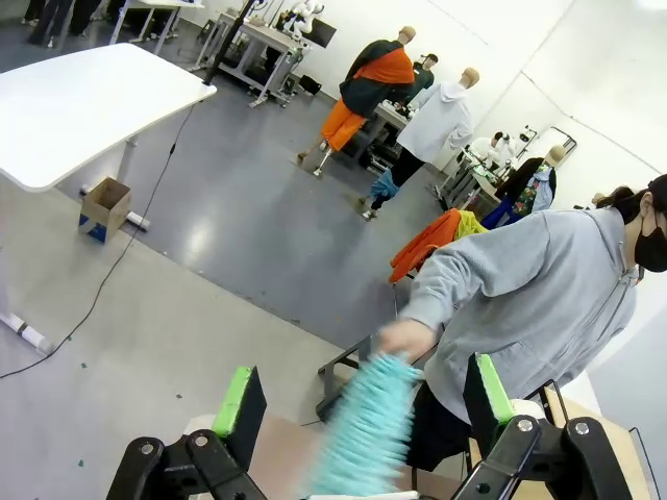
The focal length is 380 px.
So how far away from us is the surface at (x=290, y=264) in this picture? 2.51 m
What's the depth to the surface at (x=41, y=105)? 0.85 m
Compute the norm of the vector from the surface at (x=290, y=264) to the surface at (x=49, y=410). 1.74 m
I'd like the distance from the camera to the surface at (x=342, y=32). 5.07 m
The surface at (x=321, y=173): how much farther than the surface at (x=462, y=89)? 0.86 m
